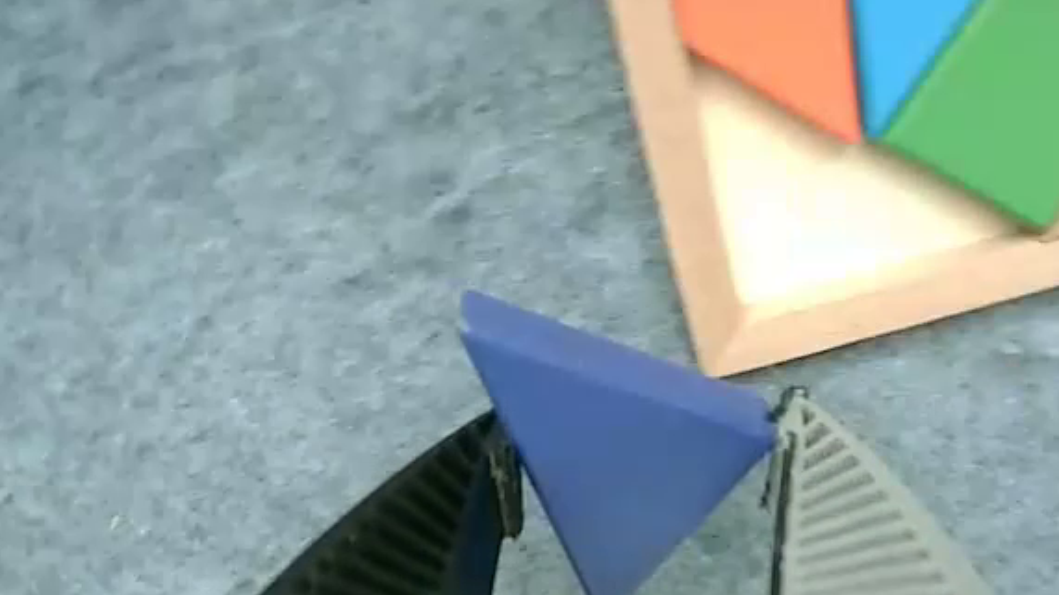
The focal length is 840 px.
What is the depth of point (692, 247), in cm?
15.1
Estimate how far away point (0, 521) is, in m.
0.189
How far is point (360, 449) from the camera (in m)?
0.178
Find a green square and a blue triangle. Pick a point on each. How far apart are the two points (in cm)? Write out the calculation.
Green square: at (1054, 67), depth ≈ 13.4 cm
Blue triangle: at (635, 442), depth ≈ 11.6 cm
Difference across the image ≈ 8.8 cm
Depth difference = 13.4 − 11.6 = 1.8 cm
Distance = √(difference across the image² + depth difference²) = √(8.8² + 1.8²) = 9.0 cm
